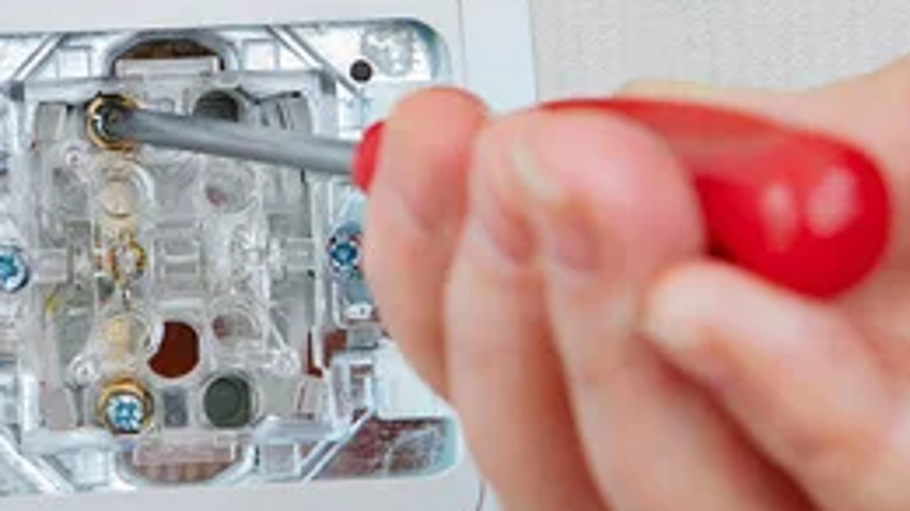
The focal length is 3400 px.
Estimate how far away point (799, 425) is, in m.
0.304
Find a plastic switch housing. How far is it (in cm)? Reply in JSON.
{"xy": [134, 274], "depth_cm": 41.3}
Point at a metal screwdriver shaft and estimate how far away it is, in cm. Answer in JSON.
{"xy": [225, 141], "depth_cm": 38.8}
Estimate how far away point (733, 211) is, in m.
0.309
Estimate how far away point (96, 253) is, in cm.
41.2
